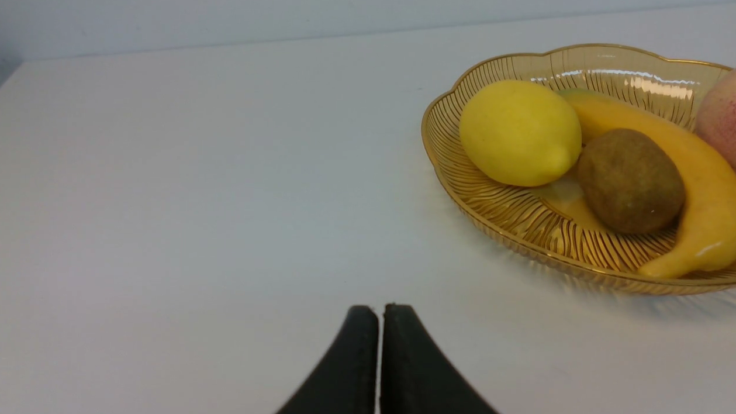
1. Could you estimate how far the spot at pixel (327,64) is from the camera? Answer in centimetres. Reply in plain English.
The distance between the lens and the spot at pixel (327,64) is 52.3 centimetres.
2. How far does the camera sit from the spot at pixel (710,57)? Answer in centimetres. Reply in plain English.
In camera coordinates, the spot at pixel (710,57) has a depth of 48.3 centimetres.
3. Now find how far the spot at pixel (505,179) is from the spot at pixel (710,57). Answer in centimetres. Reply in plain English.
The estimated distance from the spot at pixel (505,179) to the spot at pixel (710,57) is 28.7 centimetres.
